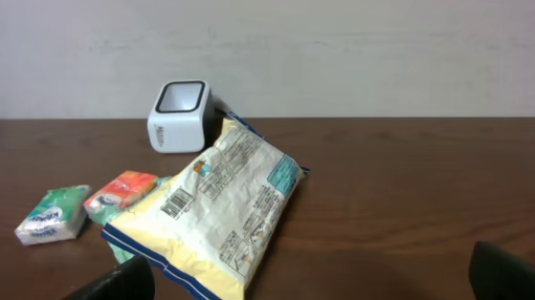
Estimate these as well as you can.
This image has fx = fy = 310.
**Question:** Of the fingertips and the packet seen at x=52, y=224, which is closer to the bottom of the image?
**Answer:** The fingertips are closer to the bottom edge than the packet seen at x=52, y=224.

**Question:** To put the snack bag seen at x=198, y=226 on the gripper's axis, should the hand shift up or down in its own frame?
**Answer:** In the gripper's own frame, pointing straight at the snack bag seen at x=198, y=226 requires the gripper to move down.

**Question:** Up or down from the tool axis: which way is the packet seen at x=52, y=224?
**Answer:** To aim directly at the packet seen at x=52, y=224, the end effector must shift, in its own frame, down.

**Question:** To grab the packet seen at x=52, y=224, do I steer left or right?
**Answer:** Horizontally, the packet seen at x=52, y=224 is offset from the gripper to the left.

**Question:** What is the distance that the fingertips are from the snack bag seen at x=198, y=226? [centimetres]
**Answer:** Measured from the fingertips, the snack bag seen at x=198, y=226 is 18.4 centimetres away.

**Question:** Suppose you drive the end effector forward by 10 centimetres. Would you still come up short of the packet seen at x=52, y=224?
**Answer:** yes

